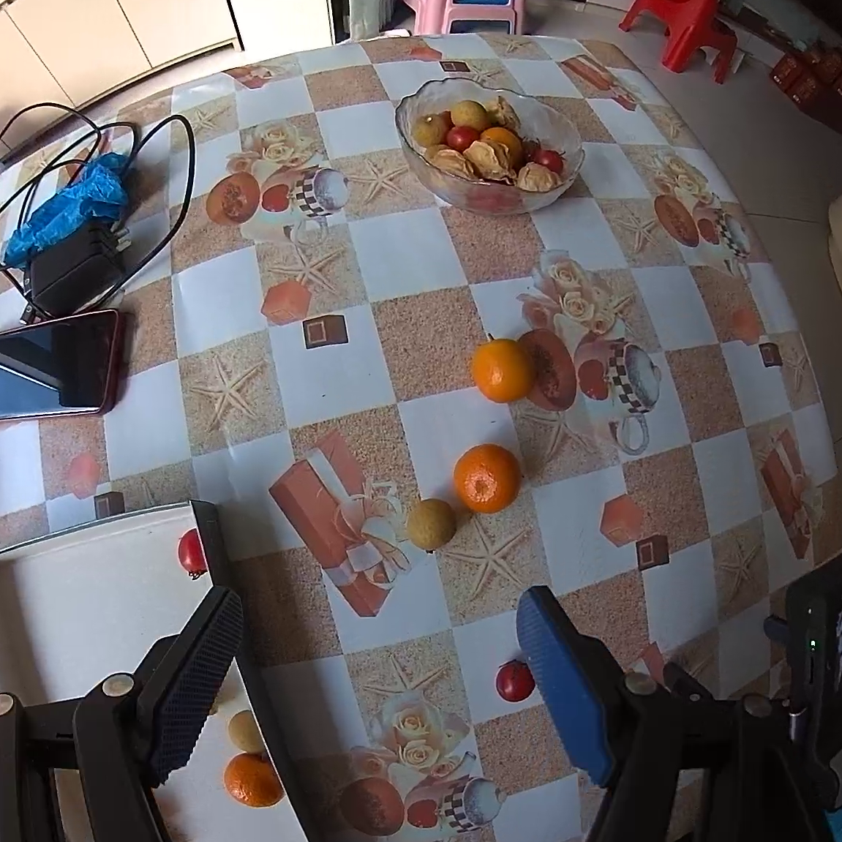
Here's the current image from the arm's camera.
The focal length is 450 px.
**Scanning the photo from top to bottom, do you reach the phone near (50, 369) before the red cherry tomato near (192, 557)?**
yes

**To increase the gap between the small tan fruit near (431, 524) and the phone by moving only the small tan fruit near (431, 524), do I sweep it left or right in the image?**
right

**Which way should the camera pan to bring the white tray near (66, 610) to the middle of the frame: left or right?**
left

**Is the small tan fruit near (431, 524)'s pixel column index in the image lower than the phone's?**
no

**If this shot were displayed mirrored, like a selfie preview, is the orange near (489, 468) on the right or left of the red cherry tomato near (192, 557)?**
left

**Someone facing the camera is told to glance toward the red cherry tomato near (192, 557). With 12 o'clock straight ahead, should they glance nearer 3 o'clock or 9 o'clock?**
3 o'clock

